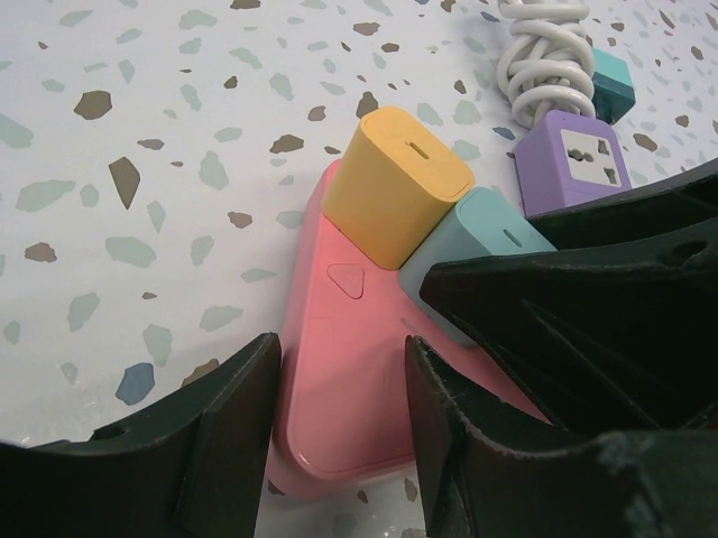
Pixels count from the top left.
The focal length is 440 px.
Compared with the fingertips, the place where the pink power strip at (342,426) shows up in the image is lower.
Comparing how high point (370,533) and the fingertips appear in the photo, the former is lower.
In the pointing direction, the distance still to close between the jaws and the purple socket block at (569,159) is 12.0 cm.
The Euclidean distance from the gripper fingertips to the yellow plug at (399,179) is 5.8 cm.
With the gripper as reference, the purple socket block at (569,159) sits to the right.
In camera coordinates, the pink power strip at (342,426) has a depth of 12.9 cm.
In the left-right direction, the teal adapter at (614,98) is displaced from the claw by 17.7 cm to the right.
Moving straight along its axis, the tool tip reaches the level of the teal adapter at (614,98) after 20.1 cm.
